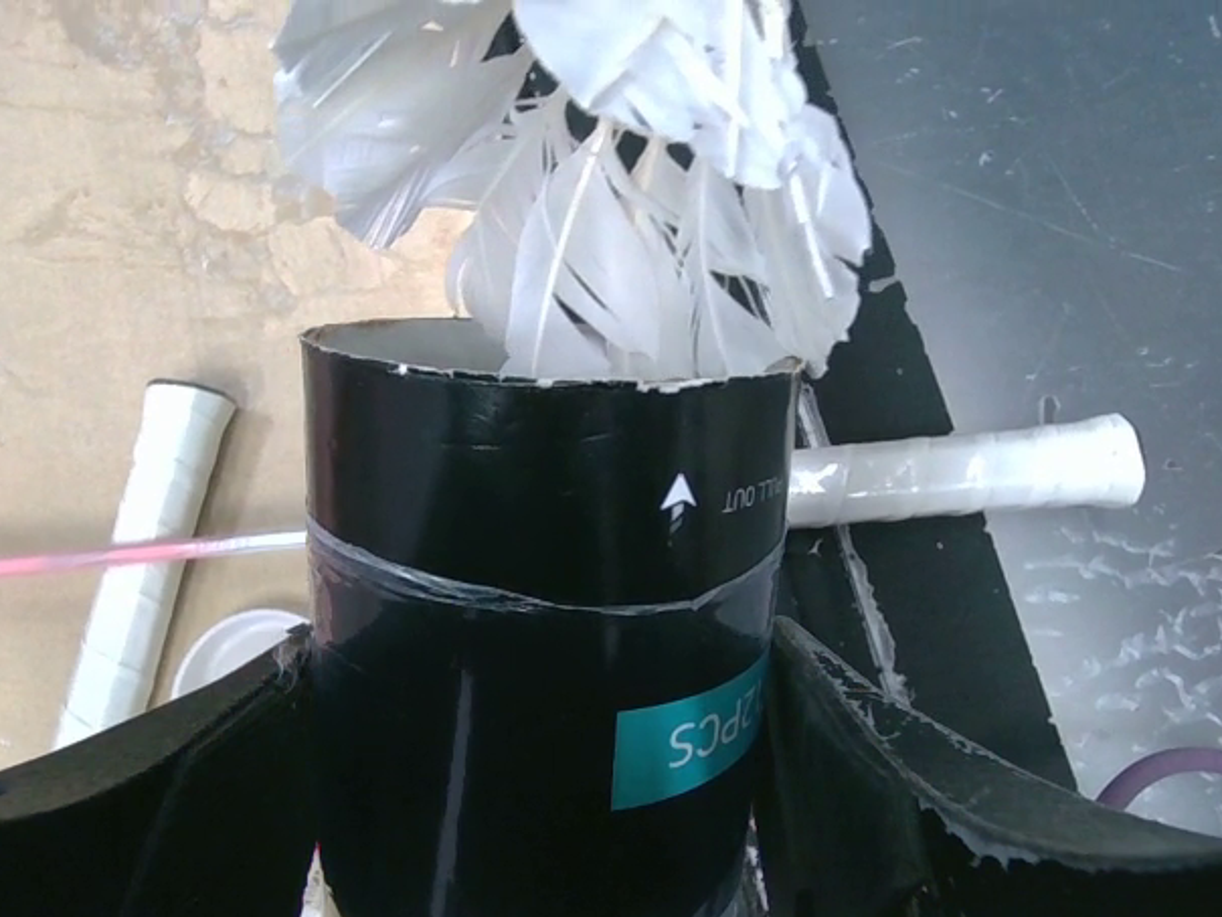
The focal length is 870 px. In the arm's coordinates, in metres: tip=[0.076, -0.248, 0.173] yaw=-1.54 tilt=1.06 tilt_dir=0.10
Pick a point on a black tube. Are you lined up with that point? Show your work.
Black tube: at (551, 517)
Going straight down, the gripper lands at: (564, 641)
Gap right in the picture ≈ 0.009 m
Gap up in the picture ≈ 0.009 m
Picture right, in the arm's axes = (cos(yaw), sin(yaw)) = (cos(-1.54), sin(-1.54)) = (0.031, -1.000)
Picture up, in the arm's axes = (-sin(yaw), cos(yaw)) = (1.000, 0.031)
Move = gap right × picture right + gap up × picture up = 0.009 × (0.031, -1.000) + 0.009 × (1.000, 0.031) = (0.009, -0.009) m
New position = tip + move = (0.076, -0.248) + (0.009, -0.009) = (0.085, -0.257) m
Length of the move = √(0.009² + (-0.009)²) = 0.013 m
Lined up (within 0.02 m)? 0.013 < 0.02, so yes
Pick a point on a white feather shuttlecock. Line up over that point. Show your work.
White feather shuttlecock: at (664, 243)
Going straight down, the gripper lands at: (564, 641)
Gap right in the picture ≈ 0.021 m
Gap up in the picture ≈ 0.042 m
Picture right, in the arm's axes = (cos(yaw), sin(yaw)) = (cos(-1.54), sin(-1.54)) = (0.031, -1.000)
Picture up, in the arm's axes = (-sin(yaw), cos(yaw)) = (1.000, 0.031)
Move = gap right × picture right + gap up × picture up = 0.021 × (0.031, -1.000) + 0.042 × (1.000, 0.031) = (0.043, -0.020) m
New position = tip + move = (0.076, -0.248) + (0.043, -0.020) = (0.119, -0.268) m
Length of the move = √(0.043² + (-0.020)²) = 0.047 m
Lined up before the move (within 0.02 m)? 0.047 ≥ 0.02, so no
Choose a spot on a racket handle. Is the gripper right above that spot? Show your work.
Racket handle: at (1071, 464)
Going straight down, the gripper lands at: (564, 641)
Gap right in the picture ≈ 0.140 m
Gap up in the picture ≈ 0.063 m
Picture right, in the arm's axes = (cos(yaw), sin(yaw)) = (cos(-1.54), sin(-1.54)) = (0.031, -1.000)
Picture up, in the arm's axes = (-sin(yaw), cos(yaw)) = (1.000, 0.031)
Move = gap right × picture right + gap up × picture up = 0.140 × (0.031, -1.000) + 0.063 × (1.000, 0.031) = (0.067, -0.138) m
New position = tip + move = (0.076, -0.248) + (0.067, -0.138) = (0.143, -0.386) m
Length of the move = √(0.067² + (-0.138)²) = 0.153 m
Lined up (within 0.02 m)? 0.153 ≥ 0.02, so no
